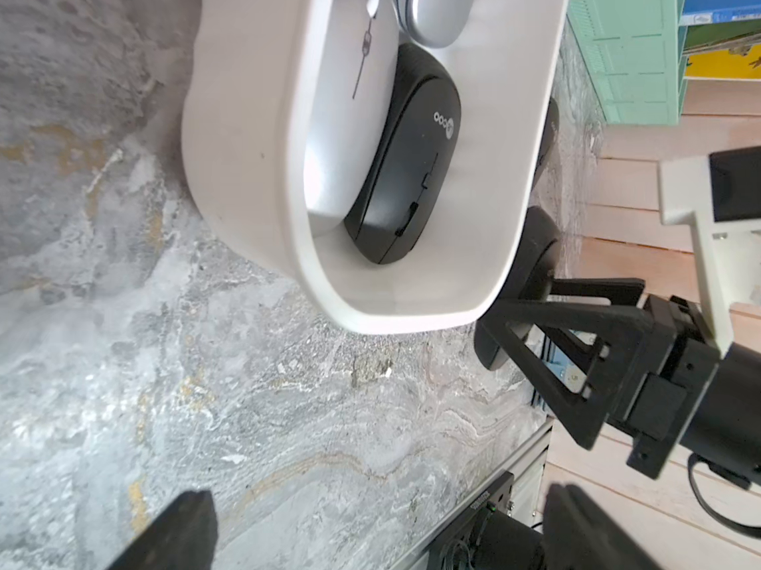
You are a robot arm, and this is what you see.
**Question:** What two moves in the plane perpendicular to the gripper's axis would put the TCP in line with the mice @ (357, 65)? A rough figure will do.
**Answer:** The gripper should go 1 centimeter left and 7 centimeters up.

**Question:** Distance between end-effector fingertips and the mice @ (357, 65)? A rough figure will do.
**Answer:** 13 centimeters, roughly.

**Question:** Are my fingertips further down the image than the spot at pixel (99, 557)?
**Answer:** No.

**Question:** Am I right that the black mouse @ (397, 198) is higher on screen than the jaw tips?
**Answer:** Yes.

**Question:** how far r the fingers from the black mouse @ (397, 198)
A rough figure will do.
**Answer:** That's about 12 centimeters.

